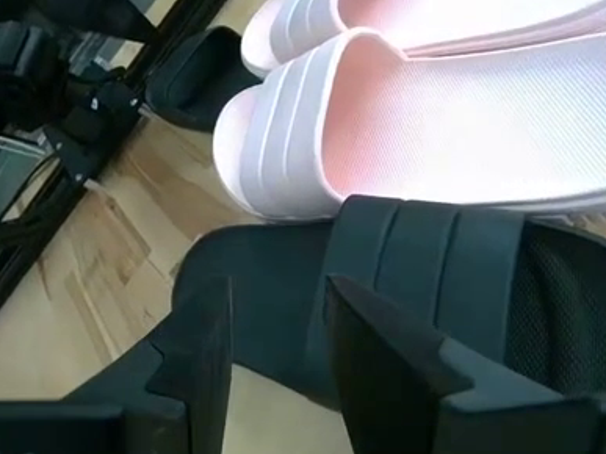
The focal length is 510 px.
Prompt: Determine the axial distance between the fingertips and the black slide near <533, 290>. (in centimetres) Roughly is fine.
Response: About 7 centimetres.

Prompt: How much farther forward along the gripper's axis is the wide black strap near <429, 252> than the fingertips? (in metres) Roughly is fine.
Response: About 0.07 metres.

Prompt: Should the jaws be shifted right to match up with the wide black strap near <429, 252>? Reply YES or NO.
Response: YES.

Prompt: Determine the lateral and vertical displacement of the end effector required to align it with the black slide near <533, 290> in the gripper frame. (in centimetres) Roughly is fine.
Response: Right: 10 centimetres / down: 4 centimetres.

